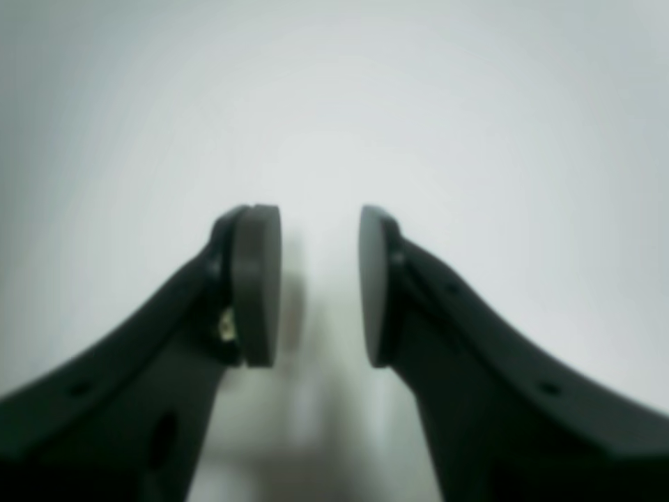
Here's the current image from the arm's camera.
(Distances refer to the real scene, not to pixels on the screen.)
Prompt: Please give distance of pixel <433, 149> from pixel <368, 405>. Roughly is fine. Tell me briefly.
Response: About 128 mm apart.

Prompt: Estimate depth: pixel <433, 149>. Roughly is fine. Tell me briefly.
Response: 199 mm or so.

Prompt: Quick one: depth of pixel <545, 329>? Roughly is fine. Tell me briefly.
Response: Depth: 160 mm.

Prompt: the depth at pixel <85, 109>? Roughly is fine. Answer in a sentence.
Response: I'd estimate 224 mm.

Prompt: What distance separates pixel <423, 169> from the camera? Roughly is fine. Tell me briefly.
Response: Looks like 195 mm.

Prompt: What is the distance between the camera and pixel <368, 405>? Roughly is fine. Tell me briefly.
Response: 152 mm or so.

